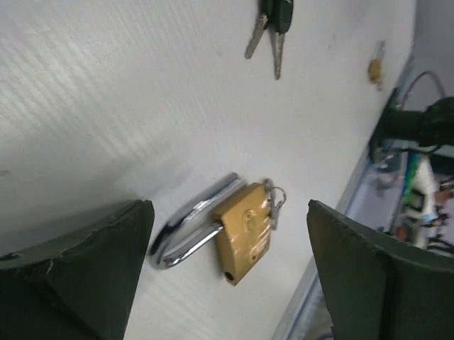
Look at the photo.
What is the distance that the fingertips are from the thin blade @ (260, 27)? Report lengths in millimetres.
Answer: 133 millimetres
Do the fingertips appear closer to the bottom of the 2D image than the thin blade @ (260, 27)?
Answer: yes
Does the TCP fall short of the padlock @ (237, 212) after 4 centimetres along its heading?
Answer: no
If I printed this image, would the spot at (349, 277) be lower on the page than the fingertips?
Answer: yes
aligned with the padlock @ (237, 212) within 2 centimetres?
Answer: no
